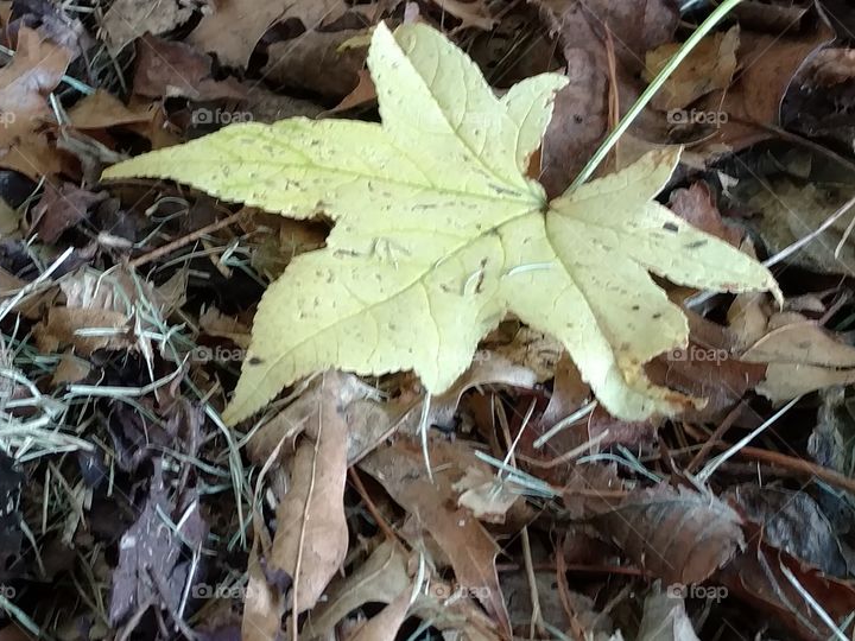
How much does the green leaf at 451,234 measure along its longest side, in centimetres? 12.5 cm
